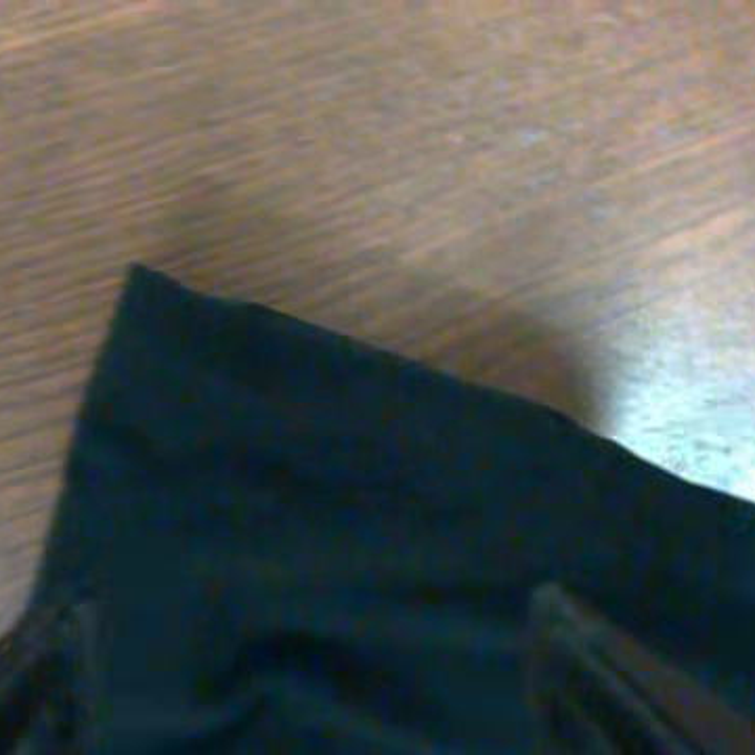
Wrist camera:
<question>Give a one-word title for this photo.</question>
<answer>Fabric</answer>
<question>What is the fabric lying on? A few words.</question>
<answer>a brown wood-grain surface</answer>
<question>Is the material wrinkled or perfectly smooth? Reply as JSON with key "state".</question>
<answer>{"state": "wrinkled"}</answer>
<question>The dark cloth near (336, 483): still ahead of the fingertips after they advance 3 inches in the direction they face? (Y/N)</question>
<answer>N</answer>
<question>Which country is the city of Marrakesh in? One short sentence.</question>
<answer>Marrakesh is in Morocco.</answer>
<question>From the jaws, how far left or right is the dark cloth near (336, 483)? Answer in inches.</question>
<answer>0.2 right</answer>
